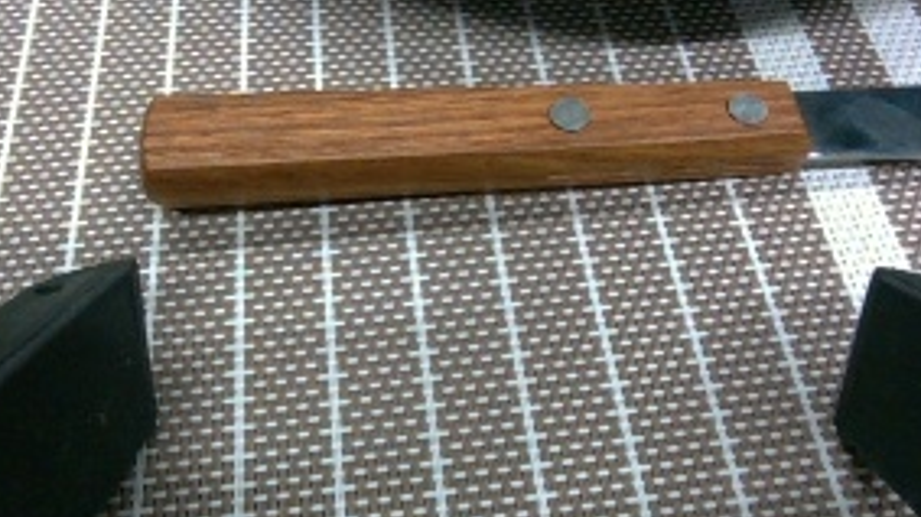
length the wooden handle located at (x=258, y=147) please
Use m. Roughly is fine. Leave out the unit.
0.10
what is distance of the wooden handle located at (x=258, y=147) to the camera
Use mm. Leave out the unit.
101
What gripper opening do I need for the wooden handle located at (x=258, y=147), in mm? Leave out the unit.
15
